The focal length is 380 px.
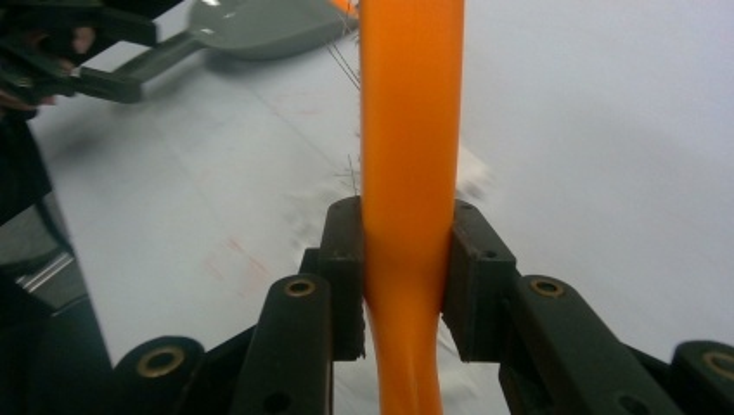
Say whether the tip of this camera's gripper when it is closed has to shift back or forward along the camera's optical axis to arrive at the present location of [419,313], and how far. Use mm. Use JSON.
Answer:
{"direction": "back", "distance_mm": 21}

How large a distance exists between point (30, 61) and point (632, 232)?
40.4 cm

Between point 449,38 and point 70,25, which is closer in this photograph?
point 449,38

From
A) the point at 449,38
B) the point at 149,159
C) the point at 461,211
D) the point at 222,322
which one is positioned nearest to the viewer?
the point at 449,38

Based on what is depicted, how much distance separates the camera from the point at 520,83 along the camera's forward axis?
0.277 metres

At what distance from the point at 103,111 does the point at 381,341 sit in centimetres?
43.2

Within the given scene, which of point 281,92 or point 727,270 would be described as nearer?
point 727,270

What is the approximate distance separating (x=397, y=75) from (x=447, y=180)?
26 mm

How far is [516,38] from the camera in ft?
0.988

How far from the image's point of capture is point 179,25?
448mm

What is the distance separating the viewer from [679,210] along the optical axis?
0.206 m

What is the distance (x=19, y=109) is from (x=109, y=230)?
0.125m

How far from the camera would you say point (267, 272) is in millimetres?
252

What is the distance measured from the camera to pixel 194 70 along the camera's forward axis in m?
0.393

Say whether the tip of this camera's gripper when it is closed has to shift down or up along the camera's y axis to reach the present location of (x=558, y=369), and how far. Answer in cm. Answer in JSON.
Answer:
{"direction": "down", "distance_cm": 1.7}

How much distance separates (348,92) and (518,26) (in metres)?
0.149

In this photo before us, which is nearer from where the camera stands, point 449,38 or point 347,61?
point 449,38

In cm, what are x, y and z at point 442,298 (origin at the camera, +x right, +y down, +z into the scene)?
(1.9, 2.3, 9.3)

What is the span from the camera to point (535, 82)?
0.900 ft

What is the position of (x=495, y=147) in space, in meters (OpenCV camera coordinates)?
(0.087, -0.040, 0.254)

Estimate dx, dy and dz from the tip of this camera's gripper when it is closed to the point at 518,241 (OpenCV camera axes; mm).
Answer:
(79, 13, 106)

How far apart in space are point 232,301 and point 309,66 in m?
0.223

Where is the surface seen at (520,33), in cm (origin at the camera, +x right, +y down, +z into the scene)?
(12.5, -14.1, 30.3)

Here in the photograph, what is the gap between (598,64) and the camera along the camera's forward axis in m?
0.268

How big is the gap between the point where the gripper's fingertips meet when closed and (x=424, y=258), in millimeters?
25

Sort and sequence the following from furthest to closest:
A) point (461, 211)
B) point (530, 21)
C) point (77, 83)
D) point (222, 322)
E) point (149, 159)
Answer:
point (149, 159)
point (530, 21)
point (77, 83)
point (222, 322)
point (461, 211)

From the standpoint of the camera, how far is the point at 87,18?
0.984ft
